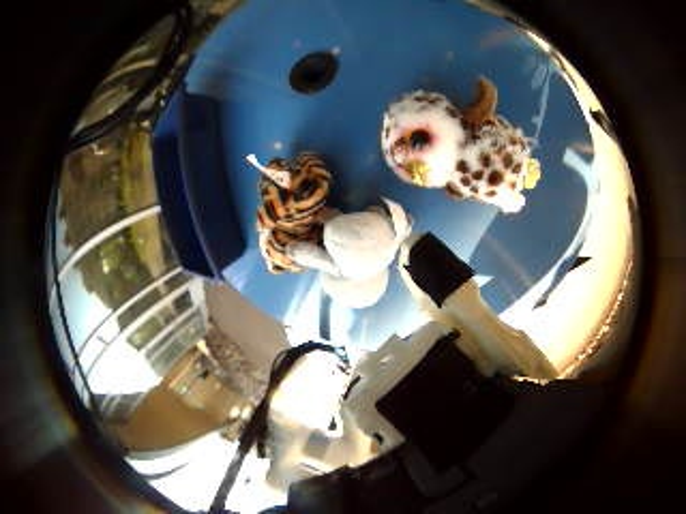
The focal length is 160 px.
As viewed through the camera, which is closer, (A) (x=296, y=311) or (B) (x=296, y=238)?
(B) (x=296, y=238)

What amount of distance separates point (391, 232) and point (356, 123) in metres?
0.144

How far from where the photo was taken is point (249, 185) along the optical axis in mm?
255

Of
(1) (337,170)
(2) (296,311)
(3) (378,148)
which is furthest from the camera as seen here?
(2) (296,311)

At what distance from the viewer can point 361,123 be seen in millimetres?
164

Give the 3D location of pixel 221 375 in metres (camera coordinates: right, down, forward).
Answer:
(-4.000, 4.096, 3.707)

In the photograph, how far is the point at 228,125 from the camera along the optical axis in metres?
0.214

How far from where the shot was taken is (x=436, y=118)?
3.35 inches

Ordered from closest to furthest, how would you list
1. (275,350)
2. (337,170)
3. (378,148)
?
(378,148) < (337,170) < (275,350)

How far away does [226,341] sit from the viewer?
3.276 metres

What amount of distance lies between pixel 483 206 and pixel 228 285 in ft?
8.312

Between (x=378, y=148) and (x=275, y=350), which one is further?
(x=275, y=350)

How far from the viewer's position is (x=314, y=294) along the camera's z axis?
1.049 feet

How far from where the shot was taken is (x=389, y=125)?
11.5 cm

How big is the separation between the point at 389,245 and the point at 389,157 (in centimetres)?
8.7

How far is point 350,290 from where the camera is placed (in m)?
0.190

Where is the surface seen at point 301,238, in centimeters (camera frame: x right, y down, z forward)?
(-4.9, -1.7, 19.2)

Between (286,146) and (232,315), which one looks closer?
(286,146)

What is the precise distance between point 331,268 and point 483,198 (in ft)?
0.559

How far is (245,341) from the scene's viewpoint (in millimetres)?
2718

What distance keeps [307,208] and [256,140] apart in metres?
0.181

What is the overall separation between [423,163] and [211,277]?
1.243 feet

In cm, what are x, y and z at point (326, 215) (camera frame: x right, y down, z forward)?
(-1.9, -4.5, 19.3)
